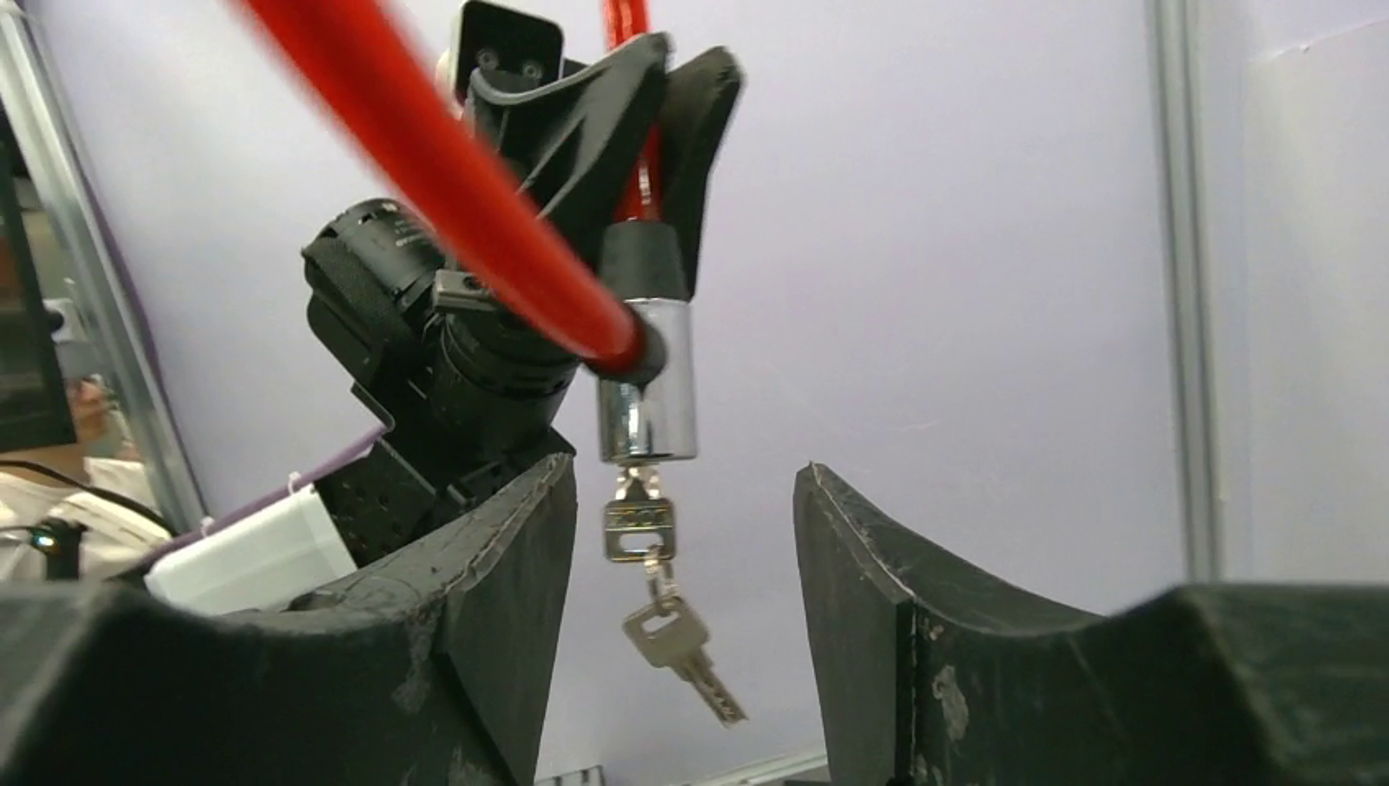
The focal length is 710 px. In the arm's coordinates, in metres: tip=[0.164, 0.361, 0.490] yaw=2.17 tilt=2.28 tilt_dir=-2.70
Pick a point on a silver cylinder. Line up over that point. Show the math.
Silver cylinder: at (649, 434)
Spot straight below the gripper: (683, 475)
Offset right in the image: about -0.008 m
Offset up in the image: about 0.020 m
Image right, in the arm's axes = (cos(yaw), sin(yaw)) = (cos(2.17), sin(2.17)) = (-0.564, 0.826)
Image up, in the arm's axes = (-sin(yaw), cos(yaw)) = (-0.826, -0.564)
Move = offset right * image right + offset up * image up = -0.008 * (-0.564, 0.826) + 0.020 * (-0.826, -0.564) = (-0.012, -0.018) m
New position = tip + move = (0.164, 0.361) + (-0.012, -0.018) = (0.152, 0.343) m
Length of the move = sqrt((-0.012)^2 + (-0.018)^2) = 0.022 m
Lined up before moving (within 0.02 m)? 0.022 >= 0.02, so no
